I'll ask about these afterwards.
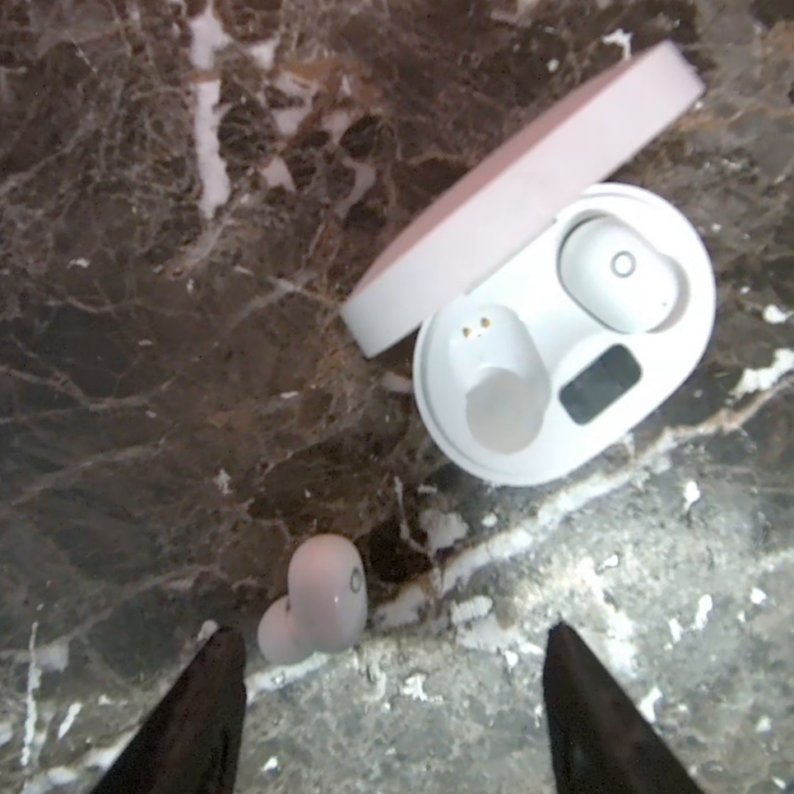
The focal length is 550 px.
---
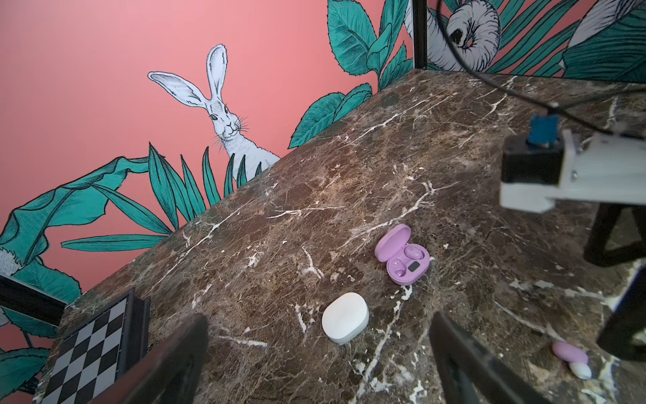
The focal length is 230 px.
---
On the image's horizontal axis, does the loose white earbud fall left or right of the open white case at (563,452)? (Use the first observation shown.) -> left
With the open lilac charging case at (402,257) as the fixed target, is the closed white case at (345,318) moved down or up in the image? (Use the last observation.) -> up
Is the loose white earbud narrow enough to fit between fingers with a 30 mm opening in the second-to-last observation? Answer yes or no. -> yes
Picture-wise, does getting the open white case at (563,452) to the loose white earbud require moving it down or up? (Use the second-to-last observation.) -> down
